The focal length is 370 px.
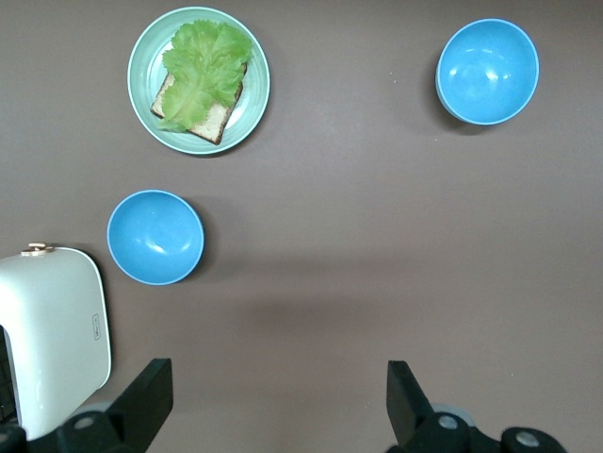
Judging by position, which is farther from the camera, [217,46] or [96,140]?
[96,140]

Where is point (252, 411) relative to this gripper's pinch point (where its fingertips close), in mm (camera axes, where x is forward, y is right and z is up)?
(432, -76, -234)

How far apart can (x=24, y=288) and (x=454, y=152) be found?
1.947 ft

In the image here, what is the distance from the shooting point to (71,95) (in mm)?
531

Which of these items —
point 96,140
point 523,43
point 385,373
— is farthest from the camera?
point 385,373

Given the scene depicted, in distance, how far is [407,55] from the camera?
20.63 inches

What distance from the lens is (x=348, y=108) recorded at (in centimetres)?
53.4

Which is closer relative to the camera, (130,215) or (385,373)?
(130,215)

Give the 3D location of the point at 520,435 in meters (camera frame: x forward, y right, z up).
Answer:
(0.097, 0.058, -0.055)

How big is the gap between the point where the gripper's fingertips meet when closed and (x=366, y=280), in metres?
0.417

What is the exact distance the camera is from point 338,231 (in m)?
0.557

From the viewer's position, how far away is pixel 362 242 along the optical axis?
55.9 centimetres

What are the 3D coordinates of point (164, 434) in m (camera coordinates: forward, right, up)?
(0.603, -0.233, -0.339)

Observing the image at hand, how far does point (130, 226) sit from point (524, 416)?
692 millimetres

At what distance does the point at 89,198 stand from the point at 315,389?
46.2cm

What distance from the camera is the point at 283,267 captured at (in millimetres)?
565

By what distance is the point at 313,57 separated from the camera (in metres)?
0.525

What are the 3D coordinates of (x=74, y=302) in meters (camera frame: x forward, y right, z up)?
(0.491, -0.312, -0.097)

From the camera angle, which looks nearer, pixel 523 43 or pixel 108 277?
pixel 523 43

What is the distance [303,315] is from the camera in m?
0.575

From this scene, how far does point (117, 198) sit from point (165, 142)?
0.122 meters

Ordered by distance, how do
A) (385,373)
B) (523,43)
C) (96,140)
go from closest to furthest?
(523,43) < (96,140) < (385,373)

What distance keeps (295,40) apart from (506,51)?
0.294 m

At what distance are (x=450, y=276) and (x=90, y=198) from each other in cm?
56.5

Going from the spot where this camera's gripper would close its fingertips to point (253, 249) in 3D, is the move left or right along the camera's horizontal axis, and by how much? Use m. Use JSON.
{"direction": "left", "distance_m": 0.067}

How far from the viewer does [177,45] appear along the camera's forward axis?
503 millimetres

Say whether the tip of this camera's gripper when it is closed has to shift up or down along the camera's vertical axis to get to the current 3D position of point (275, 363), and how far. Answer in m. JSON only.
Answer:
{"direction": "down", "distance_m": 0.151}
